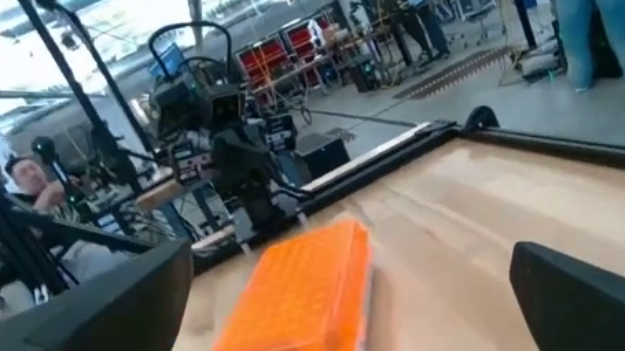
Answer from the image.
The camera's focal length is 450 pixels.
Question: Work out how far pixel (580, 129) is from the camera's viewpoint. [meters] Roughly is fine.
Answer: The depth is 2.55 meters.

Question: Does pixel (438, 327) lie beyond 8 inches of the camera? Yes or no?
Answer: yes

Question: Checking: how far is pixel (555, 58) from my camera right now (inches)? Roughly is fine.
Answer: Its depth is about 148 inches.

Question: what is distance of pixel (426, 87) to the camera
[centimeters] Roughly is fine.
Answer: Around 464 centimeters.

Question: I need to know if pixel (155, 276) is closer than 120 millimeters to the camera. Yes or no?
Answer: yes

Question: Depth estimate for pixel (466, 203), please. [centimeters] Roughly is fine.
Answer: Depth: 55 centimeters.

